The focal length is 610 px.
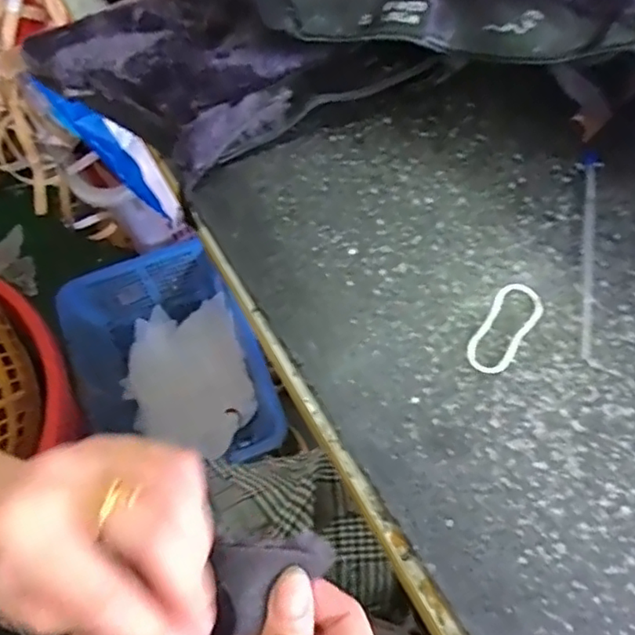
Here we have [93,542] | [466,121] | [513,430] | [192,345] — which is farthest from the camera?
[192,345]

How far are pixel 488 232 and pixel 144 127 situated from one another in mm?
199

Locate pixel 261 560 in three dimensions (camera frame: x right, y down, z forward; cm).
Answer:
(-2.3, 10.0, 25.3)

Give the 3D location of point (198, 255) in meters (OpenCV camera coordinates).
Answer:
(-0.220, -0.114, 1.136)

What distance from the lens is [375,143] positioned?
13.54 inches

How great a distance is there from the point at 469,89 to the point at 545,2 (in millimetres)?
75

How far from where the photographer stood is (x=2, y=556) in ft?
0.66

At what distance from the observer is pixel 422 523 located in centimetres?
26.6

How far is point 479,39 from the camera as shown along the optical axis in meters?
0.31

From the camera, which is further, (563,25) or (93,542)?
(563,25)

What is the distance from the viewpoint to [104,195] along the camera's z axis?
0.93 meters

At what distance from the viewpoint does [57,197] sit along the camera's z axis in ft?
4.05

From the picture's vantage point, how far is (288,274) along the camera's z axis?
0.32 metres

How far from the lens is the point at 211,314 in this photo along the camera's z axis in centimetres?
113.1

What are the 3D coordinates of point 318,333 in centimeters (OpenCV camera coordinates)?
(0.1, 0.8, 30.2)

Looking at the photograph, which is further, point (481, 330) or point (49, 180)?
point (49, 180)

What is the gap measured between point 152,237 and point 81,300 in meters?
0.17

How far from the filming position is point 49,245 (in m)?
1.27

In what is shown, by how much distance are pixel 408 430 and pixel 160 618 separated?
0.426ft

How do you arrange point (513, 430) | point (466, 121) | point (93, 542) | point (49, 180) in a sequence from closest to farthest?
point (93, 542) < point (513, 430) < point (466, 121) < point (49, 180)

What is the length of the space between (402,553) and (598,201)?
0.20 metres

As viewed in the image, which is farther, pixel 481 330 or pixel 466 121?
pixel 466 121

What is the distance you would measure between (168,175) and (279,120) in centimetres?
8.8
